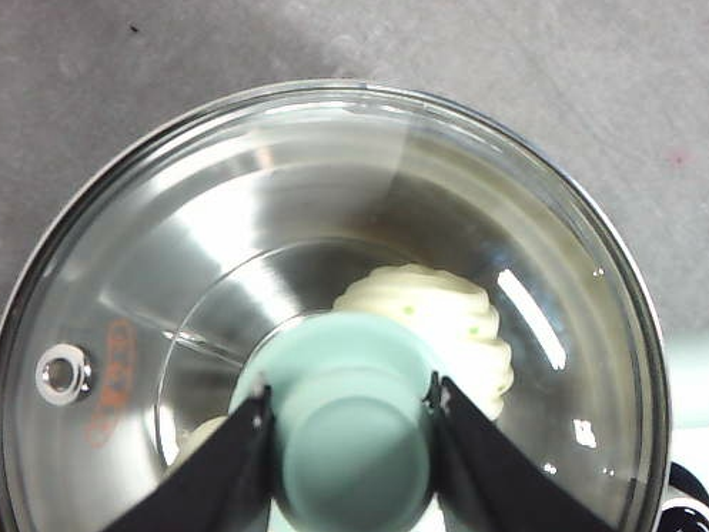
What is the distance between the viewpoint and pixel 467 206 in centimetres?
16.7

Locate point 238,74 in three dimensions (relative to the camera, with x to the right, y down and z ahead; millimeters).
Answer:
(-56, -92, 310)

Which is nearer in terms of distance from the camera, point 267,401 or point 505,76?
point 267,401

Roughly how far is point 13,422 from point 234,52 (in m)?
0.219

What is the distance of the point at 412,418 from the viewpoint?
0.101 metres

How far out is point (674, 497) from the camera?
23.1 centimetres

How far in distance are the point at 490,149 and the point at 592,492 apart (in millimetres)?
87

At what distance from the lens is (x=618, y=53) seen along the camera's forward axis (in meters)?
0.325

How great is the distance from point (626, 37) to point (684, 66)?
1.27 inches

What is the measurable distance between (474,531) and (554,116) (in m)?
0.266

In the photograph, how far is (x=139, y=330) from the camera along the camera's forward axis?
0.160 m

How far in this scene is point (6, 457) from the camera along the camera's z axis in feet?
0.461

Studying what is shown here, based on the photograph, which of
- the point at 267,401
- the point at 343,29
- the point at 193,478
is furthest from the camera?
the point at 343,29

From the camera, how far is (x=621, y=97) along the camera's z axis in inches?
12.69

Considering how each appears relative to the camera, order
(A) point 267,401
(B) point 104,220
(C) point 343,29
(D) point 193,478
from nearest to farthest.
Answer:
(D) point 193,478
(A) point 267,401
(B) point 104,220
(C) point 343,29

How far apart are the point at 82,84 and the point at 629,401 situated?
27.0cm

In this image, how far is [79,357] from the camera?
14.8 centimetres

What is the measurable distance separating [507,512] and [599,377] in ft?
0.294

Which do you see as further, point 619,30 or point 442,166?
point 619,30

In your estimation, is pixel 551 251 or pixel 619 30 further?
pixel 619 30

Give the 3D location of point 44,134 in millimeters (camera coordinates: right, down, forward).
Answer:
(-143, -61, 300)

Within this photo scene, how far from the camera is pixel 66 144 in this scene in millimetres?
300

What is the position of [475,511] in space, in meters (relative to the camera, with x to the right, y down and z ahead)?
(0.016, 0.033, 0.089)
